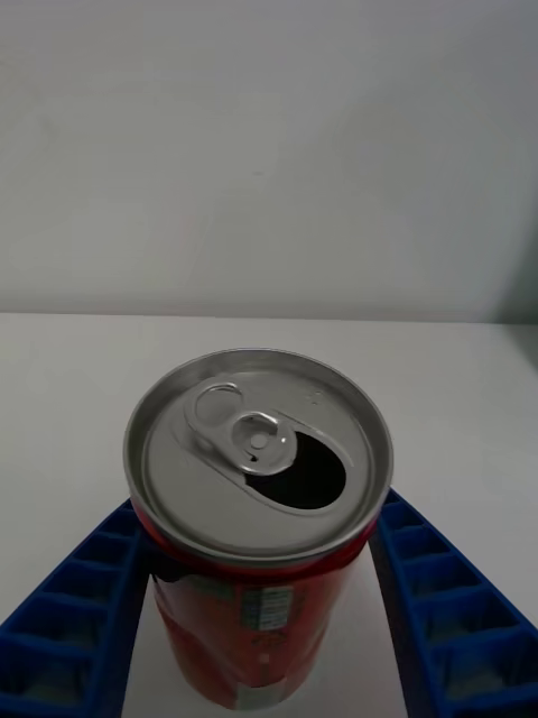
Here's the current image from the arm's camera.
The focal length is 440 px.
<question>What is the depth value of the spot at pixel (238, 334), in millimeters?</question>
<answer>288 mm from the camera.</answer>
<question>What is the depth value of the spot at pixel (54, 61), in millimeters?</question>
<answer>212 mm from the camera.</answer>
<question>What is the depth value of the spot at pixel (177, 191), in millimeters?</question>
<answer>253 mm from the camera.</answer>
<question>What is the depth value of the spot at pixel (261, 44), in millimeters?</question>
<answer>209 mm from the camera.</answer>
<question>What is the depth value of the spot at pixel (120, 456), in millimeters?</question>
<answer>208 mm from the camera.</answer>
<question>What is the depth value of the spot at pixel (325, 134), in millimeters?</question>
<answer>235 mm from the camera.</answer>
